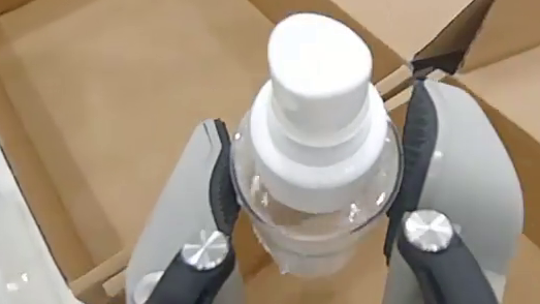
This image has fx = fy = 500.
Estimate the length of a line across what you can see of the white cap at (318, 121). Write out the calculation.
Real size ~ 3.7 cm
Edges: (296, 208), (344, 25)
Size in pixels = sqrt((344 - 296)**2 + (208 - 25)**2) = 189 px
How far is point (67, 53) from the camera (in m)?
0.394
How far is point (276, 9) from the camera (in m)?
0.389
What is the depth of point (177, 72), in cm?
37.7
